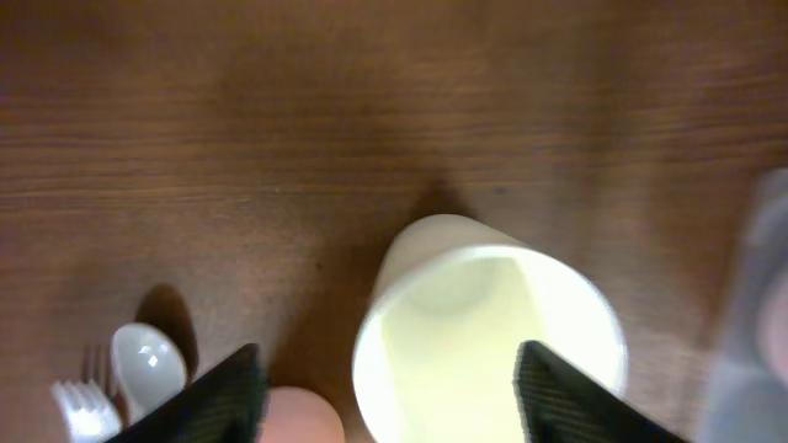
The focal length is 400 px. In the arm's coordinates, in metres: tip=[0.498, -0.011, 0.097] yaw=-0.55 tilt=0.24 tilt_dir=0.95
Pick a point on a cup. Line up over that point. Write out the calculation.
Cup: at (474, 294)
Spot straight below the gripper: (390, 258)
Gap right in the image ≈ 0.042 m
Gap up in the image ≈ -0.023 m
Image right, in the arm's axes = (cos(yaw), sin(yaw)) = (cos(-0.55), sin(-0.55)) = (0.853, -0.523)
Image up, in the arm's axes = (-sin(yaw), cos(yaw)) = (0.523, 0.853)
Move = gap right × image right + gap up × image up = 0.042 × (0.853, -0.523) + (-0.023) × (0.523, 0.853) = (0.024, -0.042) m
Target = tip + move = (0.498, -0.011) + (0.024, -0.042) = (0.522, -0.053) m
Length of the move = √(0.024² + (-0.042)²) = 0.048 m
Lined up before the move (within 0.02 m)? 0.048 ≥ 0.02, so no
